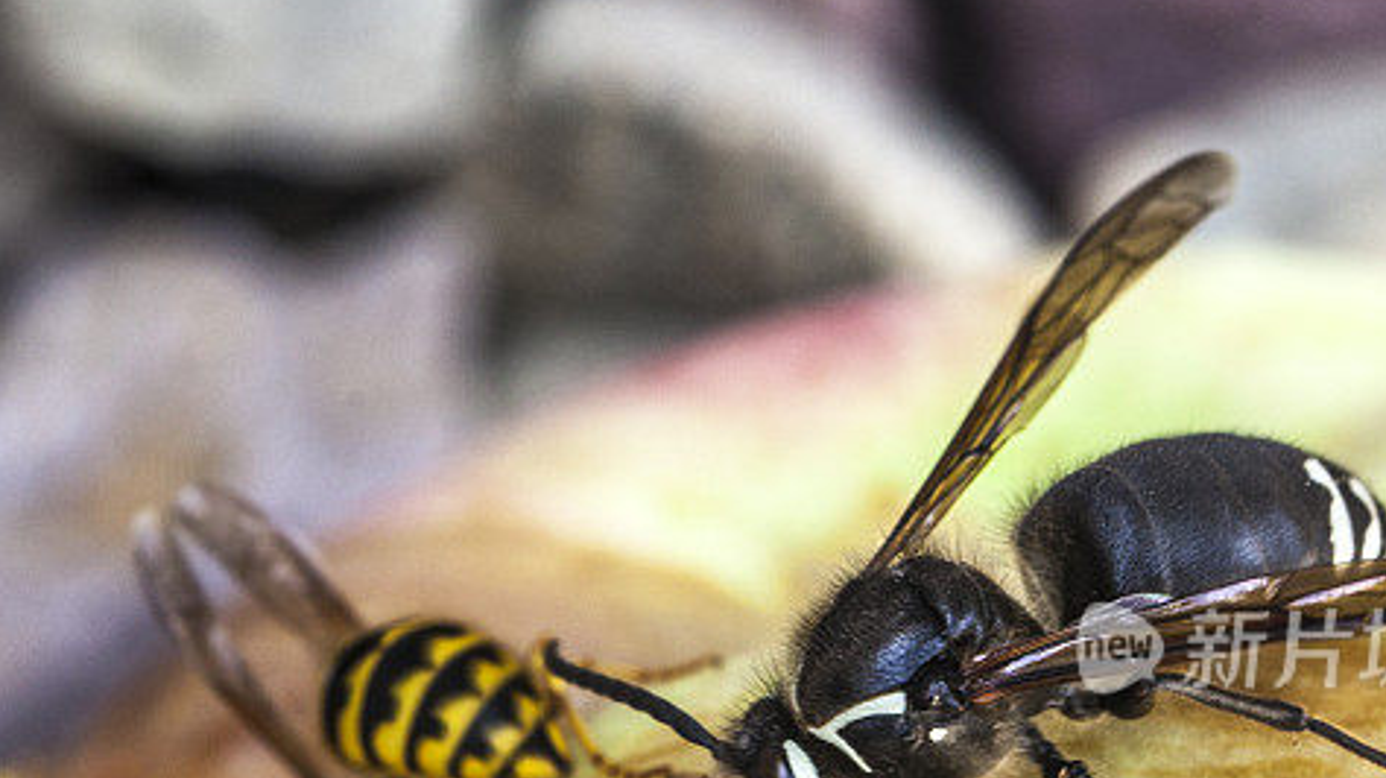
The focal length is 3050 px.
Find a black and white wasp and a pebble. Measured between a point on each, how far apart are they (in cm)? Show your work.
Black and white wasp: at (1039, 653), depth: about 6.7 cm
Pebble: at (720, 156), depth: about 13.4 cm
Offset in the image plane: about 2.2 cm
Depth offset = 13.4 - 6.7 = 6.7 cm
Straight-line distance = sqrt(offset in the image plane^2 + depth offset^2) = sqrt(2.2^2 + 6.7^2) = 7.1 cm
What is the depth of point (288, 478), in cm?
12.9
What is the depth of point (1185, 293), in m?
0.097
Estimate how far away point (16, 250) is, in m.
0.135
